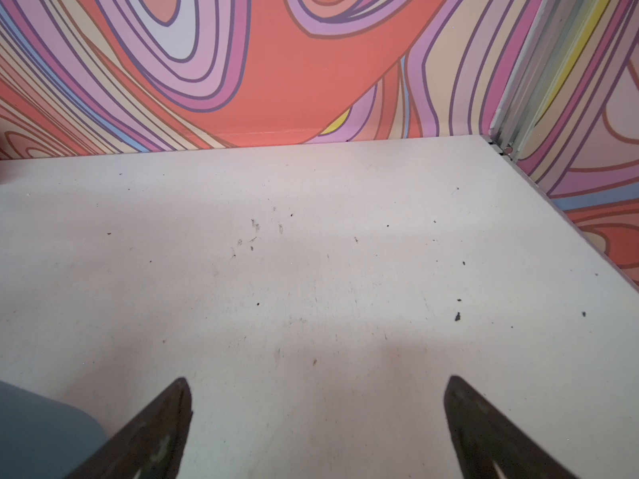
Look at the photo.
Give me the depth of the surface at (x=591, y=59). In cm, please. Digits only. 29.9
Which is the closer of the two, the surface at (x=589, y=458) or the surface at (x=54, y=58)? surface at (x=589, y=458)
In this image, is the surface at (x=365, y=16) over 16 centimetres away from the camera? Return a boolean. true
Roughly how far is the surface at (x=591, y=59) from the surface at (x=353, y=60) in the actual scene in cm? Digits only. 26.4
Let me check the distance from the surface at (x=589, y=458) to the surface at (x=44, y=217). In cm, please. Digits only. 48.9
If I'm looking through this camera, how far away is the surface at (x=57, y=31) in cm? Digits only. 32.7
